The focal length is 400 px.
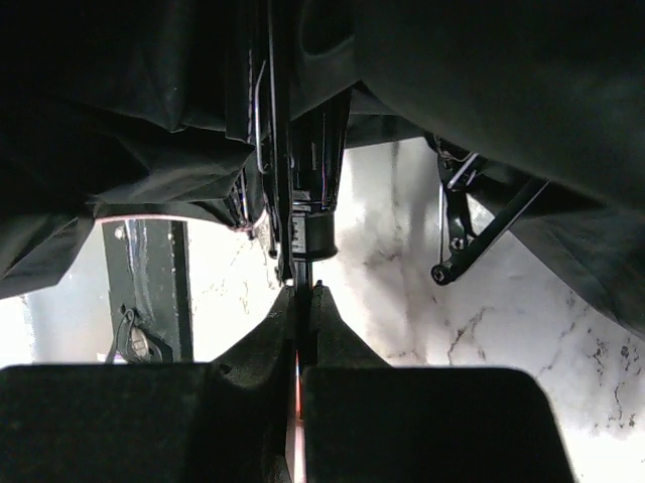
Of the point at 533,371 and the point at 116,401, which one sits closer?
the point at 116,401

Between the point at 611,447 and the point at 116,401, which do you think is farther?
the point at 611,447

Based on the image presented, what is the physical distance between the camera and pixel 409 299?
0.161m

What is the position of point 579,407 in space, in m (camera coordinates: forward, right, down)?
(0.125, 0.081, 0.052)

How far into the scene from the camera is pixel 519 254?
129 mm

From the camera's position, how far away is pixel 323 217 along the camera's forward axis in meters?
0.112

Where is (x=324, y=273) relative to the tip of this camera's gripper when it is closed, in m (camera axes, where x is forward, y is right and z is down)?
(0.041, 0.005, -0.005)

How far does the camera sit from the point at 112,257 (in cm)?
36.5

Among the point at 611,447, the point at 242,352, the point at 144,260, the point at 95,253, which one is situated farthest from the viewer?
the point at 95,253

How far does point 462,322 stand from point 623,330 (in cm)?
4.9

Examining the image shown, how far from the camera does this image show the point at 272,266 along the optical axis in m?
0.215

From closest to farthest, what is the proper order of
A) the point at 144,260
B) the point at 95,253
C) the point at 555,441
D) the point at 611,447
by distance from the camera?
1. the point at 555,441
2. the point at 611,447
3. the point at 144,260
4. the point at 95,253

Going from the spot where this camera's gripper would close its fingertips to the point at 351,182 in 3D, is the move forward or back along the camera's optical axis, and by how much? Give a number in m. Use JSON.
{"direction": "forward", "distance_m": 0.020}

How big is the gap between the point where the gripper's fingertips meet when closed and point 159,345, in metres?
0.236

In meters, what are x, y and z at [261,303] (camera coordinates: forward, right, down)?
(0.229, -0.037, 0.035)

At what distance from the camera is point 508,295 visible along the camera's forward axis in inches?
5.26

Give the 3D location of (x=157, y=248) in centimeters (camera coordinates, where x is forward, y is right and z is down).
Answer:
(30.6, -13.0, 0.4)

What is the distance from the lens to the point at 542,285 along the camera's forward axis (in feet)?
0.412

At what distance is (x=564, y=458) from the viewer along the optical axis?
30 millimetres

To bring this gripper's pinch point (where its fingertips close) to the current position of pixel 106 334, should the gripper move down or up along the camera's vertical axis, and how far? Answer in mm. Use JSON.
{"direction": "down", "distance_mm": 78}

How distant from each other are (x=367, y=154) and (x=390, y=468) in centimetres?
14.2

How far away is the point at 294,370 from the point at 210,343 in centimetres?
22.0

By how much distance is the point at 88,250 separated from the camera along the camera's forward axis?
1.340 feet

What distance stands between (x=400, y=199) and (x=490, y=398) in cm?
12.7

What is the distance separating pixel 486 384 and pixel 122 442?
0.097 ft

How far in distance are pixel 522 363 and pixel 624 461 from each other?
0.124ft

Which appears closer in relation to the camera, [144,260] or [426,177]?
[426,177]
